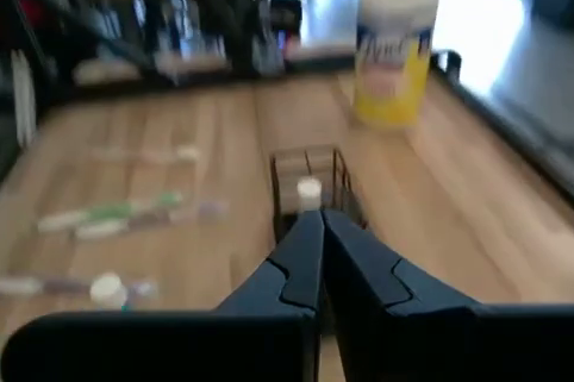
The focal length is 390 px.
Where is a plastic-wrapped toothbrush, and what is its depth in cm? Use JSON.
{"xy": [124, 210], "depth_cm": 48.8}
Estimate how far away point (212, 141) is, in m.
0.603
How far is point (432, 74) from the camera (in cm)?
73.7
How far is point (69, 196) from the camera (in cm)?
51.5
